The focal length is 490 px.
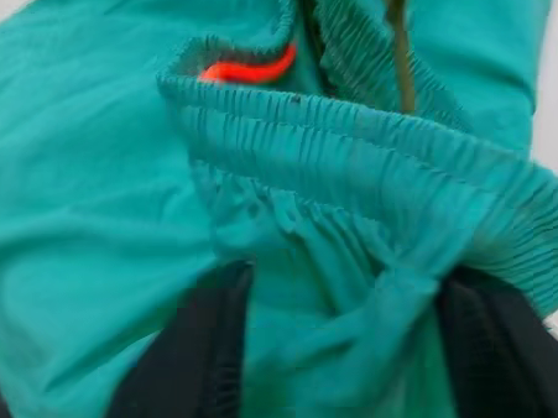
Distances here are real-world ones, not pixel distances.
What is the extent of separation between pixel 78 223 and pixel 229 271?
0.247ft

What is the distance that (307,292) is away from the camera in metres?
0.11

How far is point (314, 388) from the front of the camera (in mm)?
104

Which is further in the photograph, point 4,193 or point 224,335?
point 4,193

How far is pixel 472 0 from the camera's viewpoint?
22.6 cm

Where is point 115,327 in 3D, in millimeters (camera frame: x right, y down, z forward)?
(-43, 31, 128)

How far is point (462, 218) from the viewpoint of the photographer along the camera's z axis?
0.276ft

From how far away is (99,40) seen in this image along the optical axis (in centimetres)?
20.5

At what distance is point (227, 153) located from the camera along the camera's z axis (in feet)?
0.40

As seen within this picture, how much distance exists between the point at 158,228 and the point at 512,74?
6.57 inches

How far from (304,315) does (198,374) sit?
0.165 feet

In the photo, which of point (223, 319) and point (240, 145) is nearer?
point (223, 319)

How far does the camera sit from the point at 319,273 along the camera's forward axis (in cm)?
11.0

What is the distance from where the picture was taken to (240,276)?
9.2 cm

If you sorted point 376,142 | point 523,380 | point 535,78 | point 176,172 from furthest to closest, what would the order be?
point 535,78
point 176,172
point 376,142
point 523,380

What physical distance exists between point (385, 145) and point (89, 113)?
4.64 inches

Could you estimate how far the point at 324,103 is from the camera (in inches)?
4.10

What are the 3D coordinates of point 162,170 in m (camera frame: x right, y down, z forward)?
(-0.037, -0.012, 0.156)

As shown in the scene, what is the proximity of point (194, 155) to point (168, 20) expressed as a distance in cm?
10.9

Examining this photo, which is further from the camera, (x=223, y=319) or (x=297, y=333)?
(x=297, y=333)

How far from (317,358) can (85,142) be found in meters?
0.11

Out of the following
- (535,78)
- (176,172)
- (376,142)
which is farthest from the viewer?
(535,78)

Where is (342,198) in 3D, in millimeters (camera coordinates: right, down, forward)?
(13, -2, 104)
